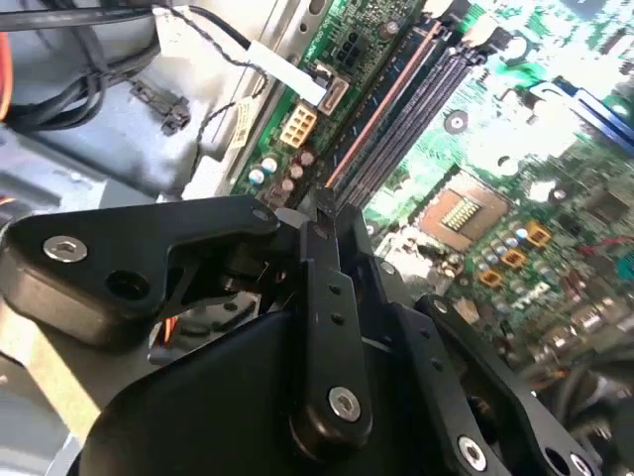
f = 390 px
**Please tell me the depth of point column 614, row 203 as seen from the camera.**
214 mm

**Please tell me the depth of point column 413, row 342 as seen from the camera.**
86 mm

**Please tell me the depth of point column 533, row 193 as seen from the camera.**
215 mm

